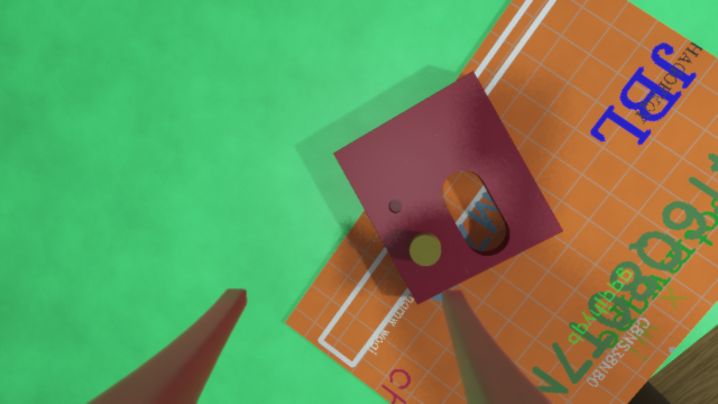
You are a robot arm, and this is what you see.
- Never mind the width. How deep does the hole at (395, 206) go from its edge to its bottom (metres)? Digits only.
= 0.009
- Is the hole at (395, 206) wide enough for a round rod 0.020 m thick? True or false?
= false
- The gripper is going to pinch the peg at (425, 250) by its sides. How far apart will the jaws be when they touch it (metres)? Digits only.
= 0.021
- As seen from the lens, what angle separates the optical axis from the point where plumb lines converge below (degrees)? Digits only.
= 10
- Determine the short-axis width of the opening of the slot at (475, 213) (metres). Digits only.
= 0.030
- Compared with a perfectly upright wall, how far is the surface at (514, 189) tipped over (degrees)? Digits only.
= 90
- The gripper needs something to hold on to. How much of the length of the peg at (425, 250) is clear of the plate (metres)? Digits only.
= 0.012
